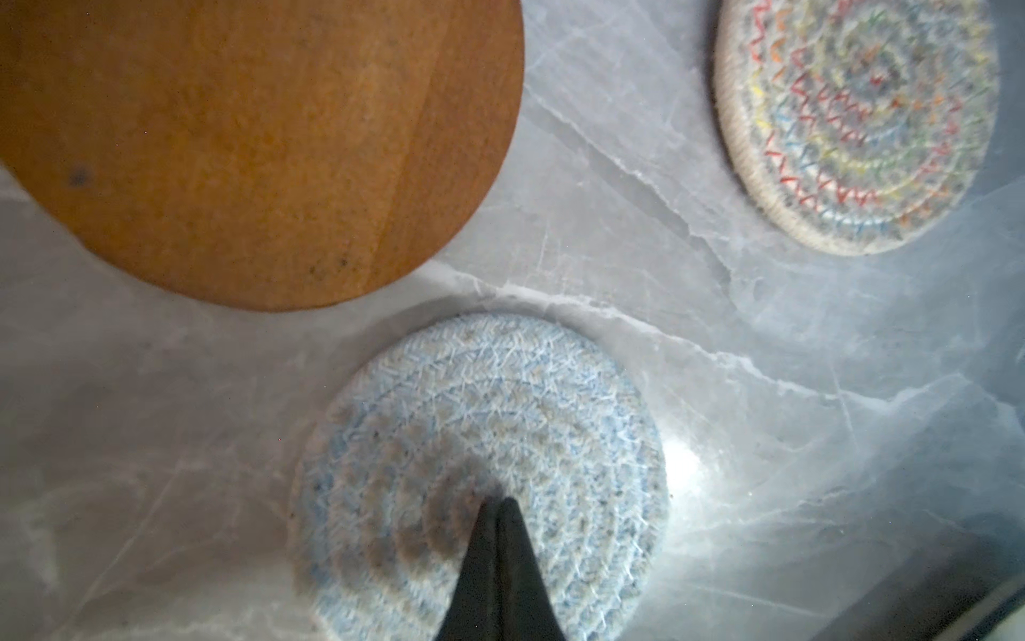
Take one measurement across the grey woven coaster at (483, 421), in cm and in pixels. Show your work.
True size ≈ 10.4 cm
Edge pixels: (295, 477), (665, 477)
Apparent size = 665 - 295 = 370 px
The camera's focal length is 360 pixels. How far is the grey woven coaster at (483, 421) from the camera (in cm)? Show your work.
Depth = focal length * true size / apparent size = 360 * 10.4 / 370 = 10.1 cm
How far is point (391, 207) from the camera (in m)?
0.081
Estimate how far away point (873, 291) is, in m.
0.127
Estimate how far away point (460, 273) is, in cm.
9.6
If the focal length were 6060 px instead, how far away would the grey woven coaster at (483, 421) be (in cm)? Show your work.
Depth = focal length * true size / apparent size = 6060 * 10.4 / 370 = 170.3 cm
